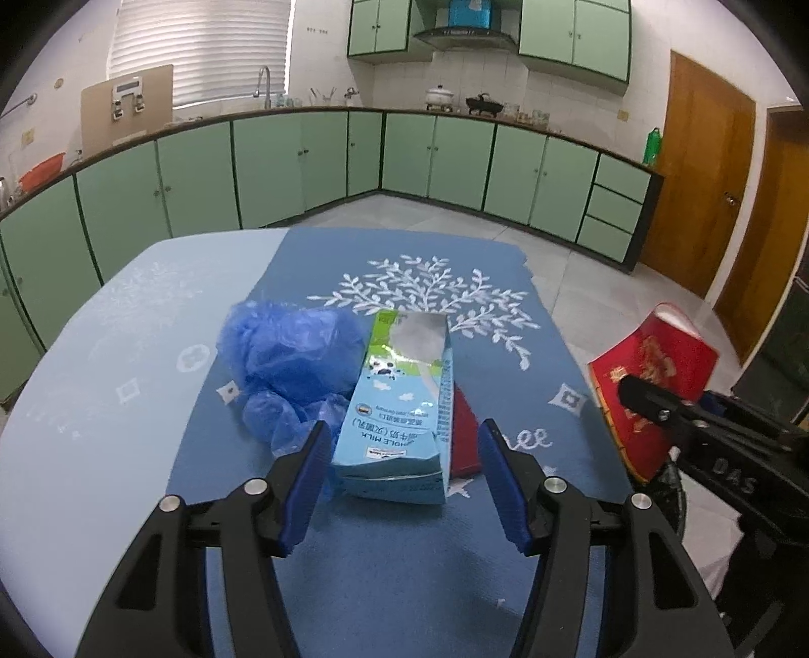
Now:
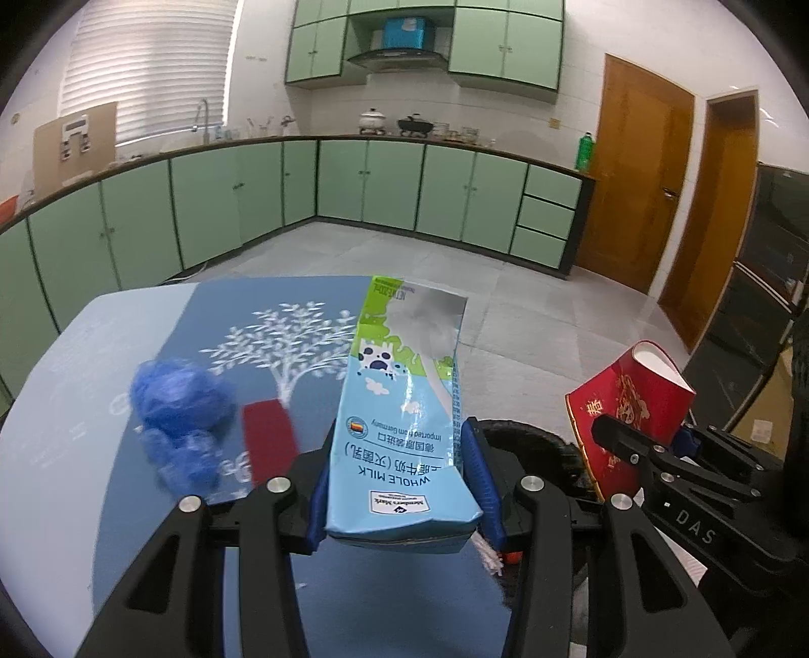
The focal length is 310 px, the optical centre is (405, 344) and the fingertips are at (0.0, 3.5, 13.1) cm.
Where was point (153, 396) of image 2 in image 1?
[275, 341]
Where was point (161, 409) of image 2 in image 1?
[287, 361]
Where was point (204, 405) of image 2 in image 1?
[352, 360]
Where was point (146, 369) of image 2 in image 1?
[246, 311]
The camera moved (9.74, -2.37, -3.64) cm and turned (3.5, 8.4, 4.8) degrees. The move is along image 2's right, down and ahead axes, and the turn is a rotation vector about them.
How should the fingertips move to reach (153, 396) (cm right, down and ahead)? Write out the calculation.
Match in image 1: (275, 341)
Lens distortion: too large to triangulate
Depth ≈ 16.4 cm
Right of the camera ≈ -17.9 cm
Down from the camera ≈ 3.6 cm
Offset = (right, down, depth) − fingertips = (-17.9, 3.6, 16.4) − (0.0, 3.5, 13.1) = (-17.9, 0.1, 3.3) cm
Between the fingers? no
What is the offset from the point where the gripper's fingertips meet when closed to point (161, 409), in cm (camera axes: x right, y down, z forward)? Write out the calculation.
Match in image 1: (287, 361)
Lens distortion: too large to triangulate
Depth ≈ 16.3 cm
Right of the camera ≈ -17.0 cm
Down from the camera ≈ 4.5 cm
Offset = (right, down, depth) − fingertips = (-17.0, 4.5, 16.3) − (0.0, 3.5, 13.1) = (-17.0, 1.0, 3.2) cm
Between the fingers? no
